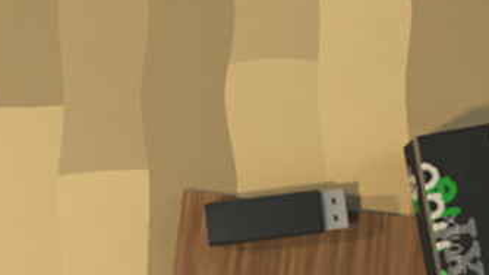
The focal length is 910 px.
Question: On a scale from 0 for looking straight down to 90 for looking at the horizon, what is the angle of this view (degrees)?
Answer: 7 degrees

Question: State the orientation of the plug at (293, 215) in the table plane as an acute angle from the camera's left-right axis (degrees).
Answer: 7 degrees

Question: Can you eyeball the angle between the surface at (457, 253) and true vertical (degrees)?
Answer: 90 degrees

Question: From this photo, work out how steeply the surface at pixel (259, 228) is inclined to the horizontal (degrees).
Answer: 2 degrees

